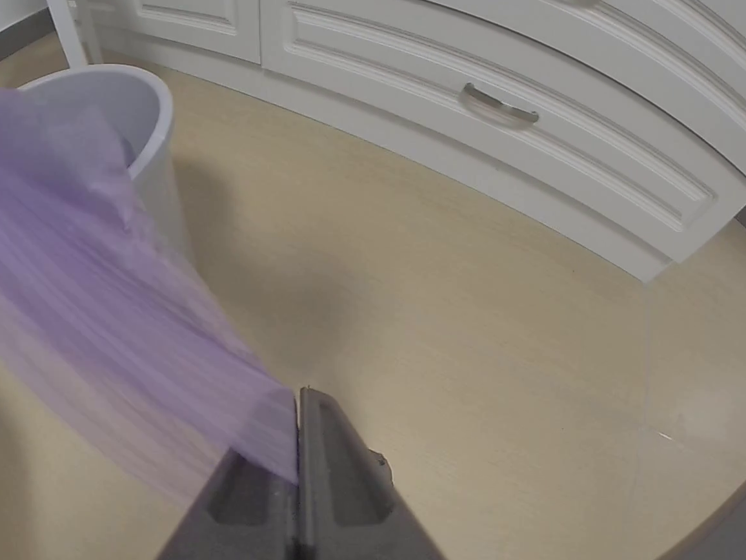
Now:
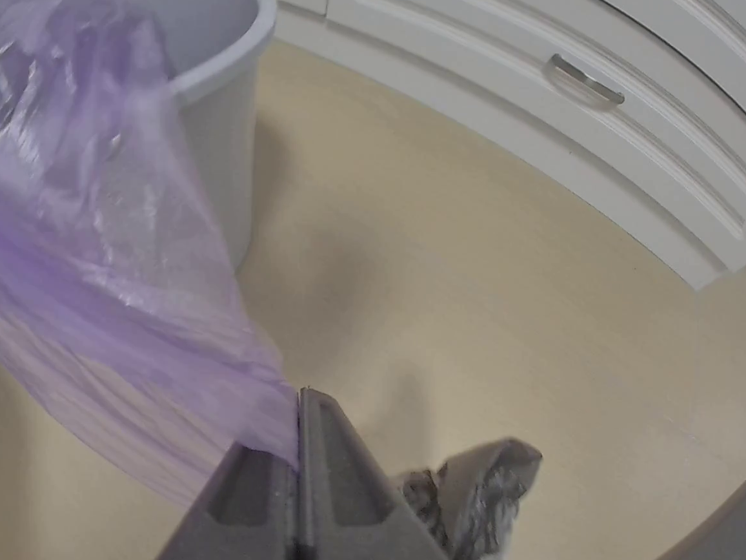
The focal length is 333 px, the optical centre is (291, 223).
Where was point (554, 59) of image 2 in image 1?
[467, 89]
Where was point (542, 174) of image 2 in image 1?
[475, 192]
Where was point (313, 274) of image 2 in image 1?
[253, 312]
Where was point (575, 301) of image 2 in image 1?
[507, 312]
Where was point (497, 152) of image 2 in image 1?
[429, 177]
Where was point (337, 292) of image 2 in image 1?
[274, 326]
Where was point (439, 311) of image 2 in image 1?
[367, 335]
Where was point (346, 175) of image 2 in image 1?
[283, 218]
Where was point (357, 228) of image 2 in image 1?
[292, 266]
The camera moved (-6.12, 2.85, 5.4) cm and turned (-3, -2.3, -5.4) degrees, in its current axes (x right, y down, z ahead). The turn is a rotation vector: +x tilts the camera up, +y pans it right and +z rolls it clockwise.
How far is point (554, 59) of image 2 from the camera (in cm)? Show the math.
Match in image 1: (467, 89)
Lens distortion: too large to triangulate
Depth ≈ 32.8 cm
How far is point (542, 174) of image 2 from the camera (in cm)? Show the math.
Match in image 1: (475, 192)
Lens distortion: too large to triangulate
Depth ≈ 44.6 cm
